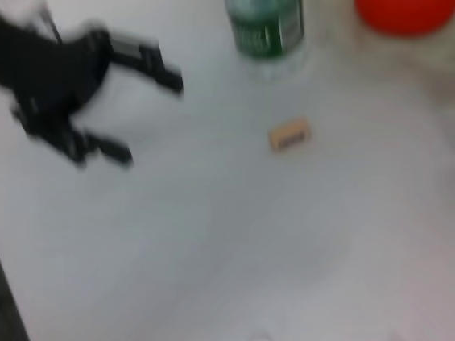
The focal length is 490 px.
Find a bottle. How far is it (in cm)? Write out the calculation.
Position in the image: (267, 27)
Opposite edges: (235, 40), (303, 36)
Span in pixels = √((303 − 235)² + (40 − 36)²) = 68 px
Actual span ≈ 5.5 cm
Distance from the camera = focal length × actual span / span in pixels = 490 × 5.5 / 68 = 39.6 cm
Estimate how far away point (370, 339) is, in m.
0.316
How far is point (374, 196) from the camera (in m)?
0.354
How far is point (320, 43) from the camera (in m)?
0.420
